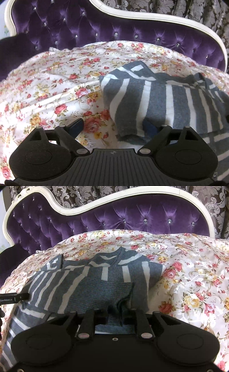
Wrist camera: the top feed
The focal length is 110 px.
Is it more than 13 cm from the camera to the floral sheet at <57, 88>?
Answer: Yep.
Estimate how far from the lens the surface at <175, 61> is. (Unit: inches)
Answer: 13.7
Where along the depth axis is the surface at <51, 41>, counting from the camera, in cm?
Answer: 41.4
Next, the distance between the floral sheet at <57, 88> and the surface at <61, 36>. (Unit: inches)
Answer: 14.3
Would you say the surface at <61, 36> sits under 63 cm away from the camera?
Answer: Yep.
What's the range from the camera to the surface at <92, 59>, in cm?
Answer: 32.0
